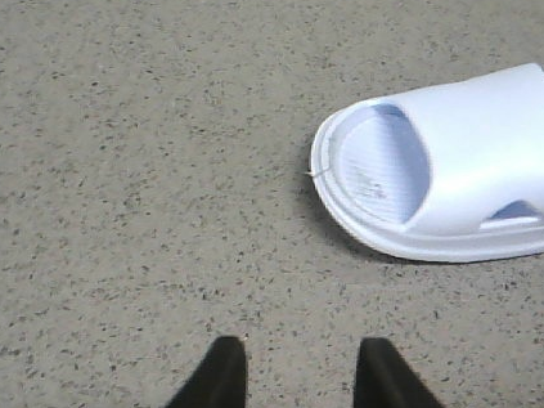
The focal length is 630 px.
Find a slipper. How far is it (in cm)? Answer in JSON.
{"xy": [491, 166], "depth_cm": 28.0}
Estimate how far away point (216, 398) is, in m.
0.09
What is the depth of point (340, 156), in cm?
30.2
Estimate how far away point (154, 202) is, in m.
0.29
